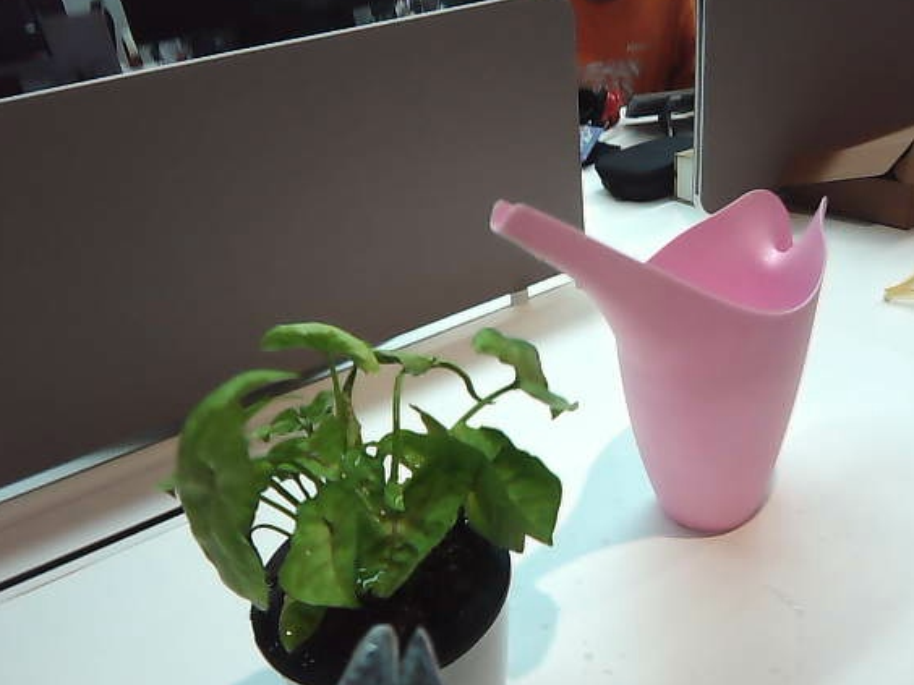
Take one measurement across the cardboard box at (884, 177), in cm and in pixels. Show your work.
Real size ≈ 12.4 cm
Edges: (874, 139), (899, 228)
Apparent size = √((899 − 874)² + (228 − 139)²) = 92 px
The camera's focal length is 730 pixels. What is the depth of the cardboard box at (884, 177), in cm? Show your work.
Depth = focal length × real size / apparent size = 730 × 12.4 / 92 = 98.4 cm
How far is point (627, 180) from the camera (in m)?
1.199
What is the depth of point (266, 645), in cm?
35.1
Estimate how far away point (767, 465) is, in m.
0.521
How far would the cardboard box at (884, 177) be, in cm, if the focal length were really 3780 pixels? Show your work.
Depth = focal length × real size / apparent size = 3780 × 12.4 / 92 = 509.5 cm
